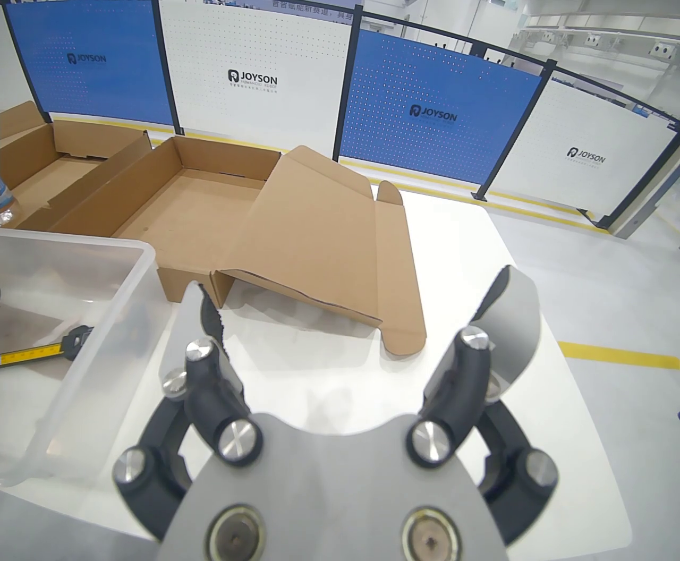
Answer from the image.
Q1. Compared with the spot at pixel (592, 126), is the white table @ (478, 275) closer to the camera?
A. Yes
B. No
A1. A.

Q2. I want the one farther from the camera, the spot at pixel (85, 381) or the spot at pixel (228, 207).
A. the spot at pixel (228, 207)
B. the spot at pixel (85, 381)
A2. A.

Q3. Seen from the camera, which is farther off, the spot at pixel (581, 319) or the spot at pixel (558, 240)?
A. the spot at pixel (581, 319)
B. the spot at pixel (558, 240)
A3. B.

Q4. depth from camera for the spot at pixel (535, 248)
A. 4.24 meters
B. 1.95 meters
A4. B.

